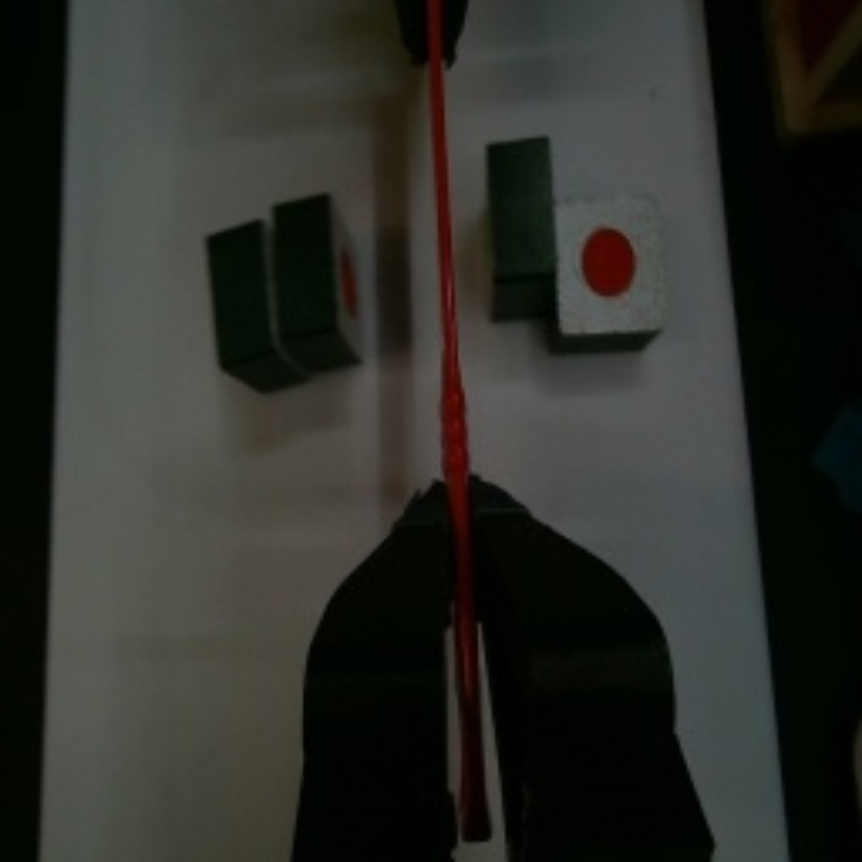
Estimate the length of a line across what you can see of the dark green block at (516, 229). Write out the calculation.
Physical size ~ 2.1 cm
Opposite edges: (493, 230), (554, 228)
Size in the image = sqrt((554 - 493)**2 + (230 - 228)**2) = 61 px
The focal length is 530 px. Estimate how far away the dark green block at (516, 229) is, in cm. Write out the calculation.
Depth = focal length * physical size / size in the image = 530 * 2.1 / 61 = 18.2 cm
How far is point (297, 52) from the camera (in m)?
0.24
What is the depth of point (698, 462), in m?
0.20
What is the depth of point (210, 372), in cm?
22.9
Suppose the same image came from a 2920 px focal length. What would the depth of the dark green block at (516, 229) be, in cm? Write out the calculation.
Depth = focal length * physical size / size in the image = 2920 * 2.1 / 61 = 100.5 cm
